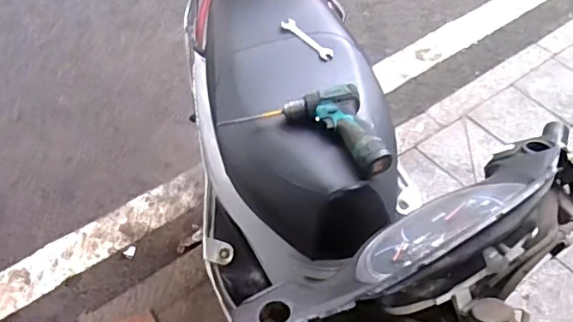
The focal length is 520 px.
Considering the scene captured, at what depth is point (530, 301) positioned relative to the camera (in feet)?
4.815

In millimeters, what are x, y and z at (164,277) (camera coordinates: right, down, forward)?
(-363, 344, 1532)

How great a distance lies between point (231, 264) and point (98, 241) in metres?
0.676

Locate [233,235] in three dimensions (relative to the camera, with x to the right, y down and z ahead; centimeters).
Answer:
(-12.2, 17.2, 118.5)

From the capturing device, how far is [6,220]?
168.9cm

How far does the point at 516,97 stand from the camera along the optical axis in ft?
6.765

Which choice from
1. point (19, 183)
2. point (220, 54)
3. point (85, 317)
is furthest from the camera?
point (19, 183)

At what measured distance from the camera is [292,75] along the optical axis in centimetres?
103.6

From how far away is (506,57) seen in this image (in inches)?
85.84

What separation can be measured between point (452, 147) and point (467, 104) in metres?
0.228

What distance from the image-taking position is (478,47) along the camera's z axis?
2208 mm

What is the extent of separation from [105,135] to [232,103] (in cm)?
104.0

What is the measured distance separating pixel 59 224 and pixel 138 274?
333 mm

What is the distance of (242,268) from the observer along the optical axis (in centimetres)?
115.3

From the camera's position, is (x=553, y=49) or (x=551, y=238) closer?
(x=551, y=238)

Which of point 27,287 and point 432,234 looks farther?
point 27,287

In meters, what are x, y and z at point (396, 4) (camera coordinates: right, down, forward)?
(0.502, -0.715, 2.368)

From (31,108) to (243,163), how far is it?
1361 millimetres

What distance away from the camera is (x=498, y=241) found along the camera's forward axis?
17.51 inches

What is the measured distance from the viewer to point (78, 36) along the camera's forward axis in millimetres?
2268

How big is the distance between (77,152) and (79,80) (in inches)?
13.65

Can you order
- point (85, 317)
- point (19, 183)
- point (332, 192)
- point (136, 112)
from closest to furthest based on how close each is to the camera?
point (332, 192) < point (85, 317) < point (19, 183) < point (136, 112)
